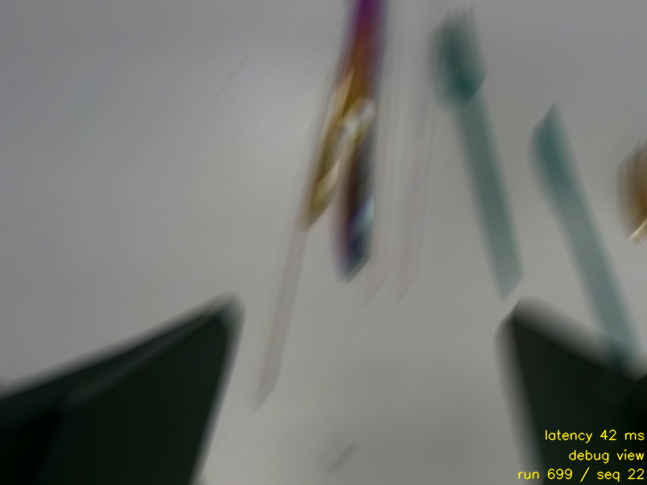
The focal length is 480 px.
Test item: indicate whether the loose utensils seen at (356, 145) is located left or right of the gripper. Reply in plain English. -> Pretty sure it's left.
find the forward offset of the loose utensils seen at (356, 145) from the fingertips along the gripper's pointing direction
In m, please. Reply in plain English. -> I'd say 0.172 m.
